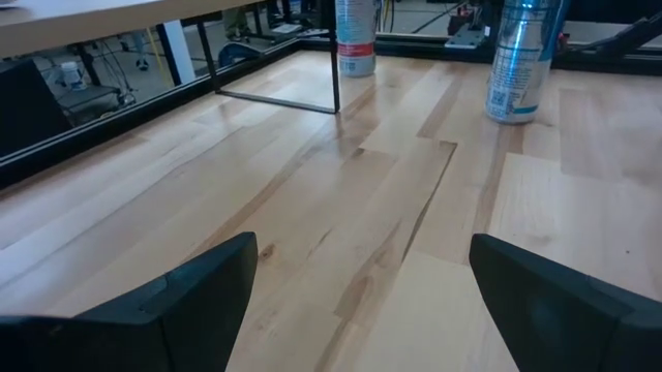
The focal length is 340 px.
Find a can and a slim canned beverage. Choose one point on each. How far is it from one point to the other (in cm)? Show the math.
Can: at (359, 17), depth: about 45.8 cm
Slim canned beverage: at (532, 17), depth: about 29.6 cm
Gap in the image plane: about 16.5 cm
Depth gap = 45.8 - 29.6 = 16.2 cm
Distance = sqrt(gap in the image plane^2 + depth gap^2) = sqrt(16.5^2 + 16.2^2) = 23.1 cm
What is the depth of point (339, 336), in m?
0.17
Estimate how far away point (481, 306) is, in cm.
18.2
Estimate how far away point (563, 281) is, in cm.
7.1
